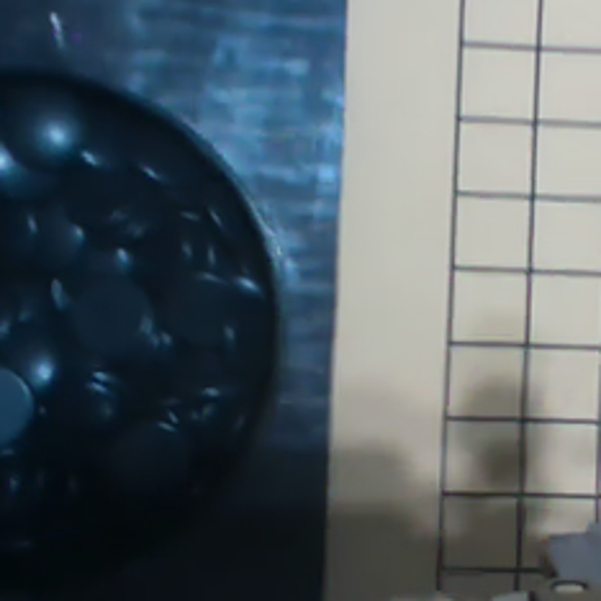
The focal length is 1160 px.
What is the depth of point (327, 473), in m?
0.342
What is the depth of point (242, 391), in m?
0.295
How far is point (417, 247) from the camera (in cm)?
34.5
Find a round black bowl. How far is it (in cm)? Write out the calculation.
Position in the image: (8, 309)
Edge pixels: (8, 73), (8, 586)
Size in pixels = 586 - 73 = 513 px
Actual size ≈ 12.7 cm
Depth = focal length × actual size / size in pixels = 1160 × 12.7 / 513 = 28.7 cm
